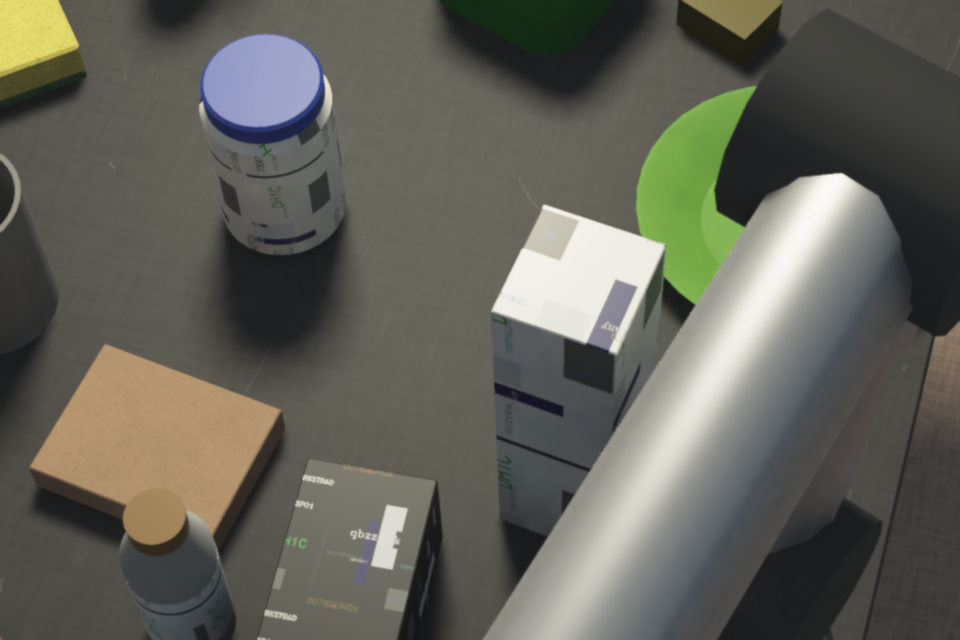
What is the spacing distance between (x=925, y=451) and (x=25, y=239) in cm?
96.4

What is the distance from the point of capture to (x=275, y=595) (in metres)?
1.038

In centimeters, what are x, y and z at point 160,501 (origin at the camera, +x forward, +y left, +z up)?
(100.3, 15.3, -8.7)

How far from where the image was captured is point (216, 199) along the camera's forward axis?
4.099ft

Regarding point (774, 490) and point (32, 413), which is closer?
point (774, 490)

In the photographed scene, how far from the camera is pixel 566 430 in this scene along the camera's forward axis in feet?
3.337

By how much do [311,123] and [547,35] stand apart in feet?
0.671

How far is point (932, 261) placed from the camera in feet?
2.500

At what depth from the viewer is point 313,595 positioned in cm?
103.7

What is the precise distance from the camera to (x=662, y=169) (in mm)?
1232

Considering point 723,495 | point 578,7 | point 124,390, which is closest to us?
point 723,495

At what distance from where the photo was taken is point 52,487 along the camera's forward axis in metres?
1.142

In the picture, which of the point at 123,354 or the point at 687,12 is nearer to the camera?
the point at 123,354

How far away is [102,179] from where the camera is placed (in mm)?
1260

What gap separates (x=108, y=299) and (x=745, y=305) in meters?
0.556

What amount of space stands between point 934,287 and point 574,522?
0.530 feet

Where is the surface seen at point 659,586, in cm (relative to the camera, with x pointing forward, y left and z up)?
(71.0, -6.1, -9.0)
